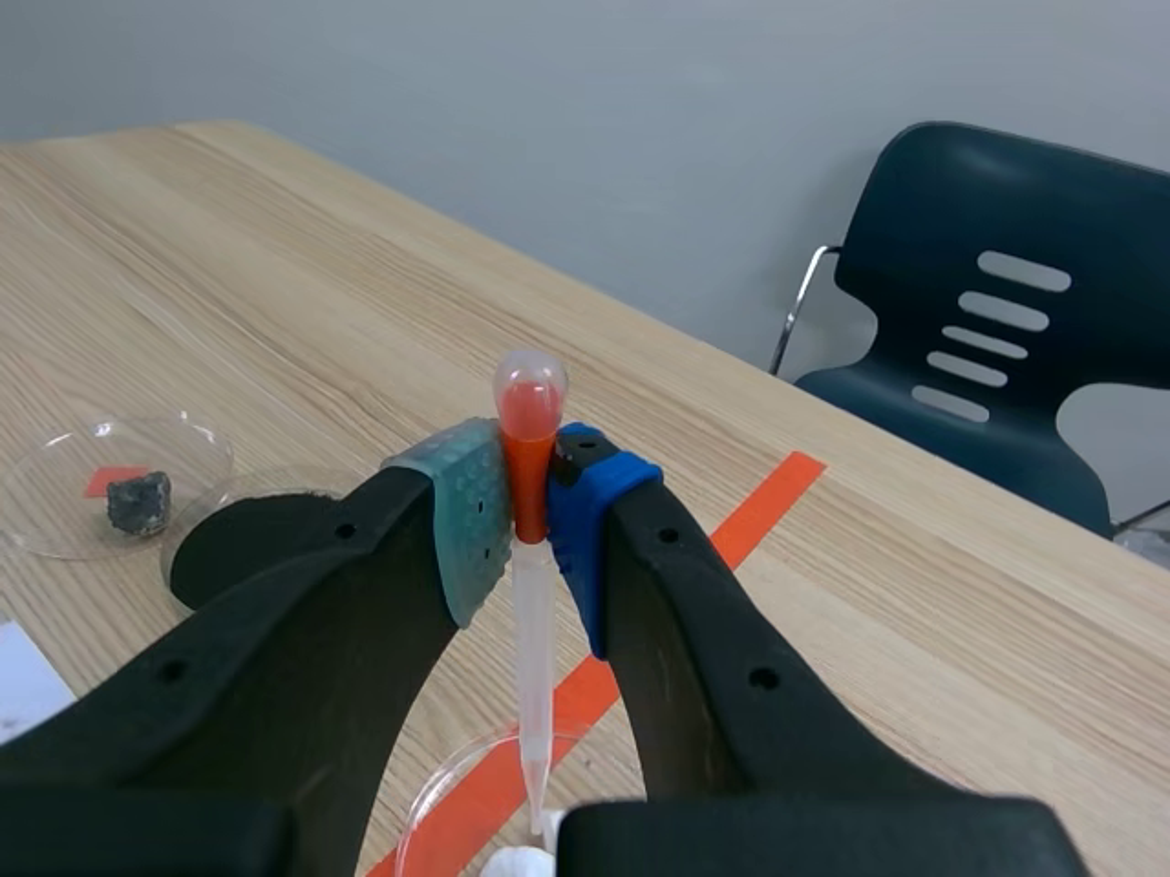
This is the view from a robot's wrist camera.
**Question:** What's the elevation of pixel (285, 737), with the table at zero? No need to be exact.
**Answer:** about 171 millimeters

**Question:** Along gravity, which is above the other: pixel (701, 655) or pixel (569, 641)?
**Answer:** pixel (701, 655)

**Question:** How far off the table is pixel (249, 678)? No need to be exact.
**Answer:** about 180 millimeters

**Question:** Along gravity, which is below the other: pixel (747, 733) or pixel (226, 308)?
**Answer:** pixel (226, 308)

